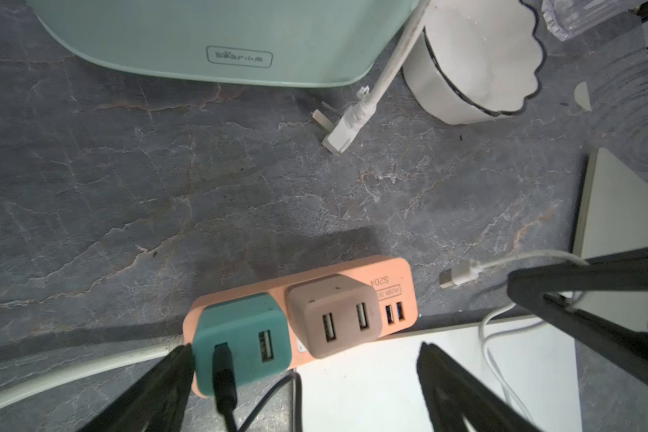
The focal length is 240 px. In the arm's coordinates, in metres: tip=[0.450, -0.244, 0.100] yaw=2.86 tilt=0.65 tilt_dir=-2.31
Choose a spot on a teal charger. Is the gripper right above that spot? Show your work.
Teal charger: at (245, 323)
Spot straight below the gripper: (294, 342)
Offset right in the picture ≈ -0.021 m
Offset up in the picture ≈ 0.009 m
Picture right, in the arm's axes = (cos(yaw), sin(yaw)) = (cos(2.86), sin(2.86)) = (-0.961, 0.278)
Picture up, in the arm's axes = (-sin(yaw), cos(yaw)) = (-0.278, -0.961)
Move = offset right × picture right + offset up × picture up = -0.021 × (-0.961, 0.278) + 0.009 × (-0.278, -0.961) = (0.018, -0.014) m
New position = tip + move = (0.450, -0.244) + (0.018, -0.014) = (0.468, -0.258) m
Length of the move = √(0.018² + (-0.014)²) = 0.023 m
Lined up (within 0.02 m)? 0.023 ≥ 0.02, so no
